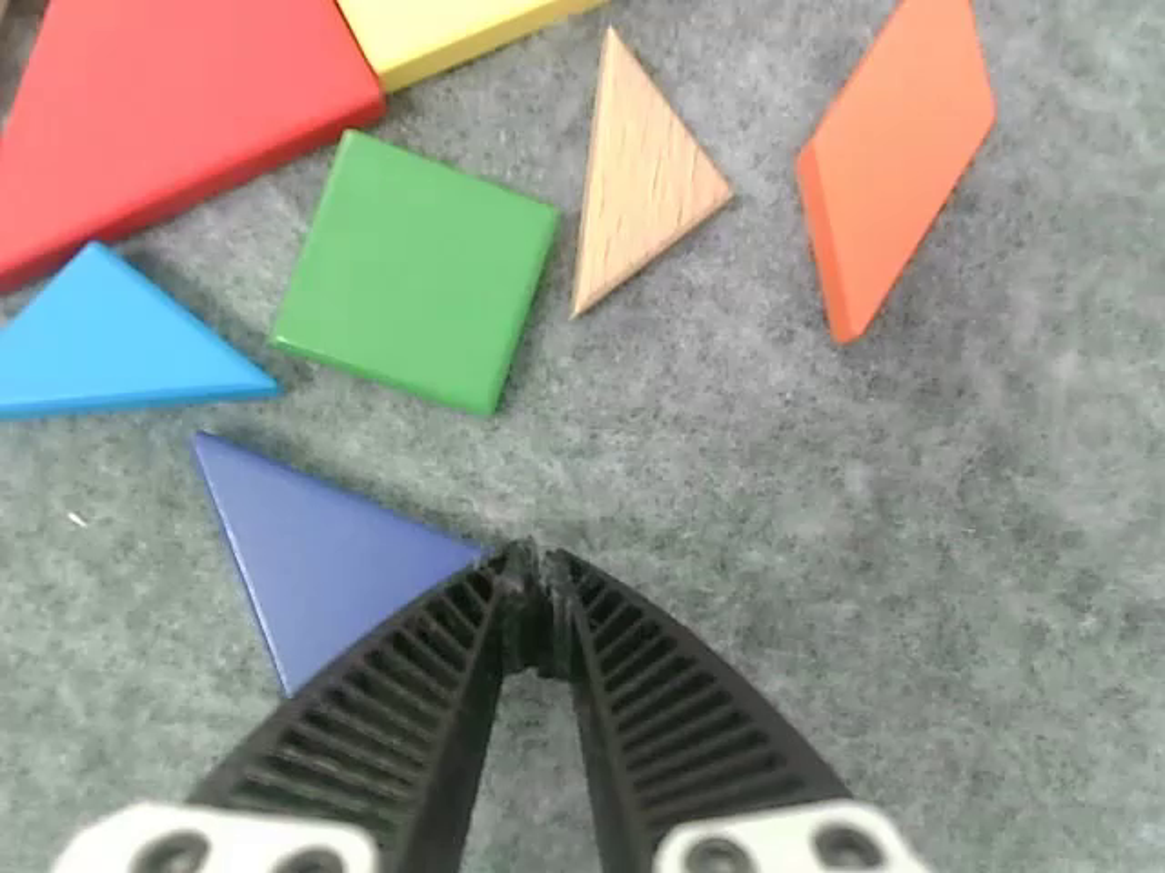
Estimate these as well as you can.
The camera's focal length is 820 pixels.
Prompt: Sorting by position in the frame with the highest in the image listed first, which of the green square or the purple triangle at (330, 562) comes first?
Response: the green square

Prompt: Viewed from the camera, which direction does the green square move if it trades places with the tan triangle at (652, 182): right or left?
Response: right

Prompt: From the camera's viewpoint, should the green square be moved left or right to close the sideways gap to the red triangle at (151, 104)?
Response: left

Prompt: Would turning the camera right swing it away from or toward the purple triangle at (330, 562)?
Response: away from

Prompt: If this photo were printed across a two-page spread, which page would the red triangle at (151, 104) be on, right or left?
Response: left

